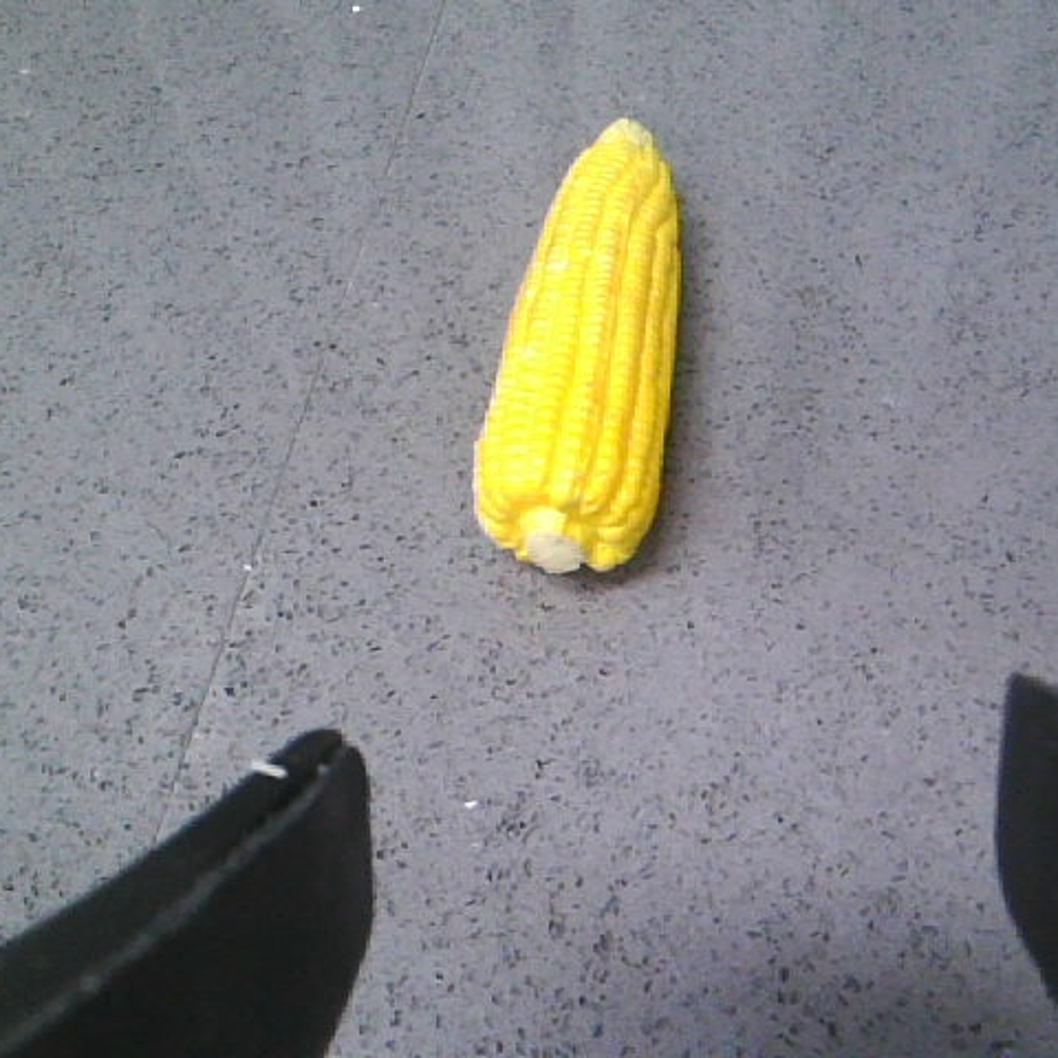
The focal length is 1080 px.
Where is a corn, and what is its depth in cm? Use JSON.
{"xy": [576, 419], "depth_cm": 28.2}
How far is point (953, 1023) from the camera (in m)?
0.242
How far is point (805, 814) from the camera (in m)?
0.268
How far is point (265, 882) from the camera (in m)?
0.090
